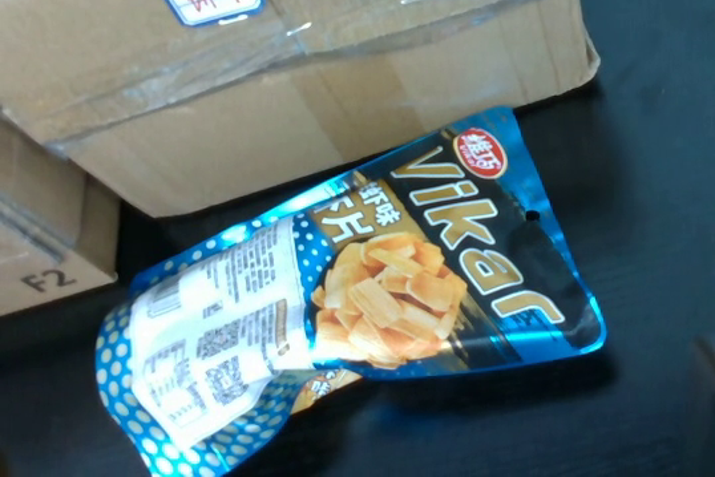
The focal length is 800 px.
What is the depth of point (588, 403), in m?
0.361
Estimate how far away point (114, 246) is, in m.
0.472
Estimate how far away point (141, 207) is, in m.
0.475
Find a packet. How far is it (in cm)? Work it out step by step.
Position in the image: (423, 263)
Edge pixels: (114, 418), (556, 222)
Span in pixels = √((556 - 114)² + (418 - 222)²) = 484 px
Actual span ≈ 22.8 cm
Distance from the camera = focal length · actual span / span in pixels = 800 · 22.8 / 484 = 37.7 cm
